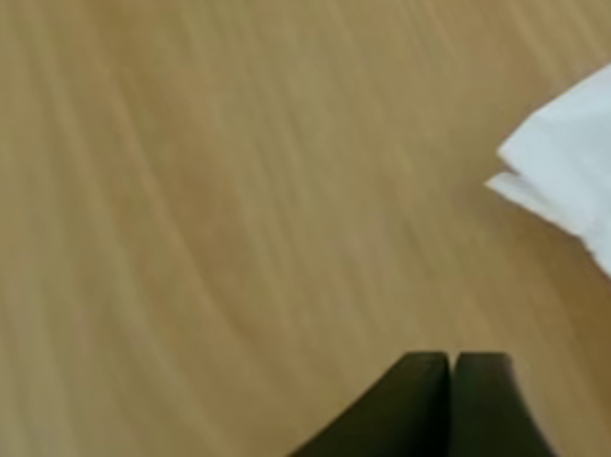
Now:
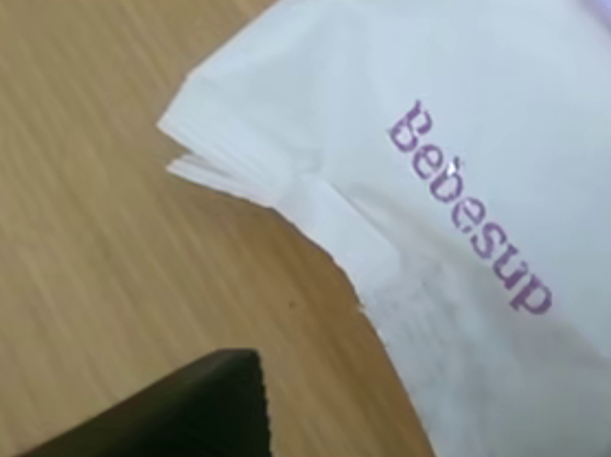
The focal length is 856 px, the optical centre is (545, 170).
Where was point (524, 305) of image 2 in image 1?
out of view
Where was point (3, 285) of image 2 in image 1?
[330, 249]
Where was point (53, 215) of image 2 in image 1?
[370, 197]
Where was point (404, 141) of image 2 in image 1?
out of view
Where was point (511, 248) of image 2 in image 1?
out of view
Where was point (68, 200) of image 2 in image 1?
[383, 186]
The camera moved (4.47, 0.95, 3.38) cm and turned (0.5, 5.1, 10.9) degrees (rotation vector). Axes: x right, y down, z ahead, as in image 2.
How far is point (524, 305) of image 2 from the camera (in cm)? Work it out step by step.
Match in image 1: out of view, so can't triangulate
Depth by eye ≈ 14.1 cm
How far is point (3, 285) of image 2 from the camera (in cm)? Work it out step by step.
Match in image 1: (330, 249)
Lens distortion: too large to triangulate
Depth by eye ≈ 17.6 cm
